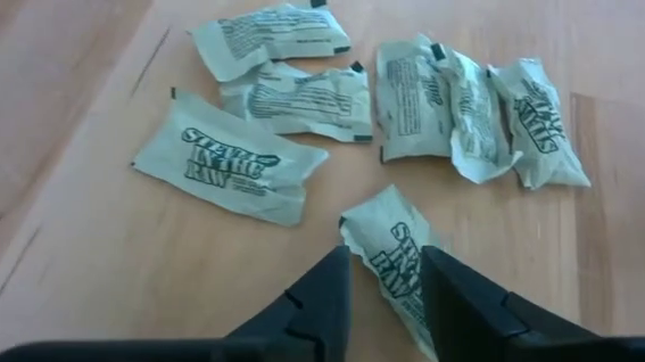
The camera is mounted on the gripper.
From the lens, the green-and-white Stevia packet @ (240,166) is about 115 millimetres away.
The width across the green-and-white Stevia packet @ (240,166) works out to 29 millimetres.
